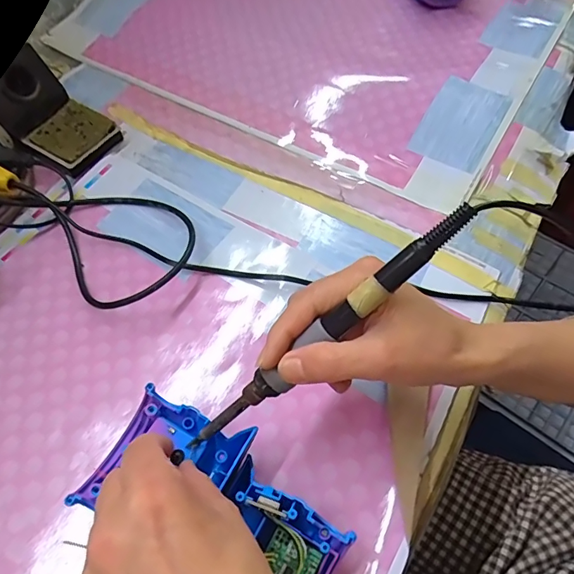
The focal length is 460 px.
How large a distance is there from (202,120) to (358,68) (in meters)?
0.18

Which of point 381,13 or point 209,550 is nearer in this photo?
point 209,550

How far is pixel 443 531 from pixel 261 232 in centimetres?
32.5

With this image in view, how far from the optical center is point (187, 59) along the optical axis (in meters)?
0.53

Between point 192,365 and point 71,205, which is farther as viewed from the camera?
point 71,205

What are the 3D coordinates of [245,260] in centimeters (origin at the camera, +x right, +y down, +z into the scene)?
(-3.6, -2.3, 39.4)

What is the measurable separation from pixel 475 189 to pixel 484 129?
66 mm

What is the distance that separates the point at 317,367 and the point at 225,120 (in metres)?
0.35

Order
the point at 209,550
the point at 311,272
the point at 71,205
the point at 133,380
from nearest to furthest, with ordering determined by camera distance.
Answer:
the point at 209,550, the point at 133,380, the point at 311,272, the point at 71,205

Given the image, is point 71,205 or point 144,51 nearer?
point 71,205

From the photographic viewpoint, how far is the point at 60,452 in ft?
1.05

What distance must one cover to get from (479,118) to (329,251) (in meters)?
0.21

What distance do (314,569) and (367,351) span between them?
13.3cm

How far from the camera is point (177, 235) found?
0.41 meters

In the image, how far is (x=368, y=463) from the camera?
307mm

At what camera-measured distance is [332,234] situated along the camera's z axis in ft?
1.33

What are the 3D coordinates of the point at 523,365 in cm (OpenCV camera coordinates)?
(13.7, 4.5, 26.5)

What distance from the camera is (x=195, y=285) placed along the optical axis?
38.5cm

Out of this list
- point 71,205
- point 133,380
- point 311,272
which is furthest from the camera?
point 71,205

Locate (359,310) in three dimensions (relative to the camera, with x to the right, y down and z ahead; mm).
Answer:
(38, 12, 238)

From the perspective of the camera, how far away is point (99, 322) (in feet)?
1.21

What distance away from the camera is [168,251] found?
0.40 metres

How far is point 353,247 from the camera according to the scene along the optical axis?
0.40 meters
